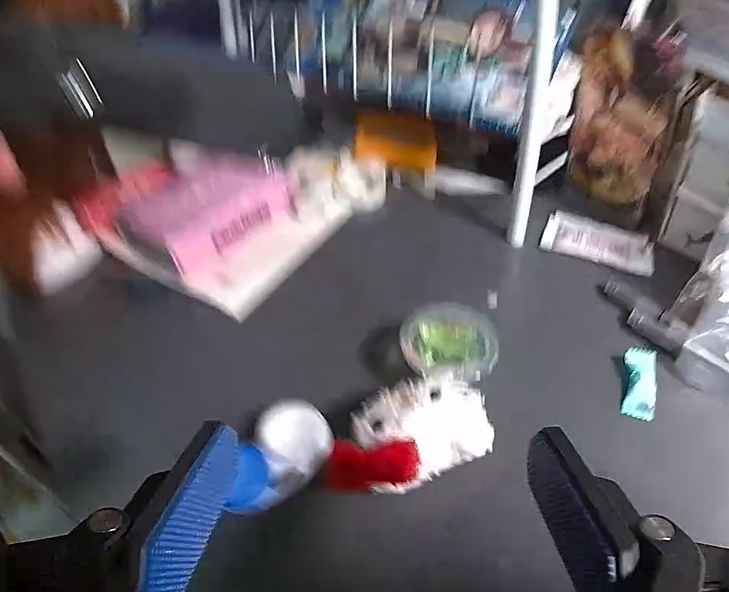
Q: Depth reading at the surface at <489, 65>? (in mm) Answer in JSON.
A: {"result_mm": 290}
Q: Let me check the distance from the surface at <475, 90> to the small teal packet located at <639, 384>. (in mm) Answer in JSON.
A: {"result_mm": 218}
Q: What's the depth of the white-and-blue jar located at <281, 459> in this frame? (in mm) Answer in JSON.
A: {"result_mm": 190}
Q: The white plush toy located at <432, 421> — depth? (in mm) Answer in JSON.
A: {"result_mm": 178}
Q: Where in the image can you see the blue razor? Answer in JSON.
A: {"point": null}
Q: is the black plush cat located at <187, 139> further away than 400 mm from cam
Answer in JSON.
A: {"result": null}
Q: Locate a round green-filled dish and estimate the distance from the camera (mm). Answer in JSON.
A: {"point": [447, 342], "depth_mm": 222}
